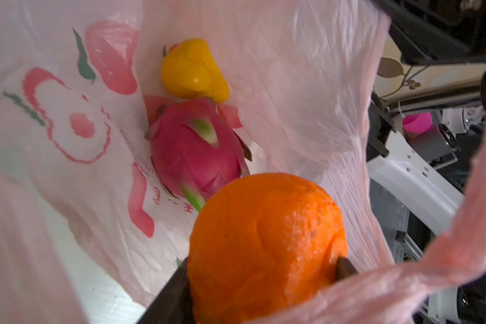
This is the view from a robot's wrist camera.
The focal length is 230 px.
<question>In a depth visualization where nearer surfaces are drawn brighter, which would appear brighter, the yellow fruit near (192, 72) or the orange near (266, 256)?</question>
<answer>the orange</answer>
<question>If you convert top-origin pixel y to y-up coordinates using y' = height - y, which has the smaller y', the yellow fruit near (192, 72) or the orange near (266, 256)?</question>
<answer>the orange</answer>
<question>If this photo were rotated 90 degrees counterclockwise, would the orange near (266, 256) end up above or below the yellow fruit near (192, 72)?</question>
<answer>above</answer>
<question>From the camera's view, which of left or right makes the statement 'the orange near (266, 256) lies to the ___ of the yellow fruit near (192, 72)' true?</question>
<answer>right</answer>
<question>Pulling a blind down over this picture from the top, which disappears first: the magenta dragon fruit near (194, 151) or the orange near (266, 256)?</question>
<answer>the magenta dragon fruit</answer>
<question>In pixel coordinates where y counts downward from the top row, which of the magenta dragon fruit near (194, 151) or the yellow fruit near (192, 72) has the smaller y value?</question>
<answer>the yellow fruit</answer>
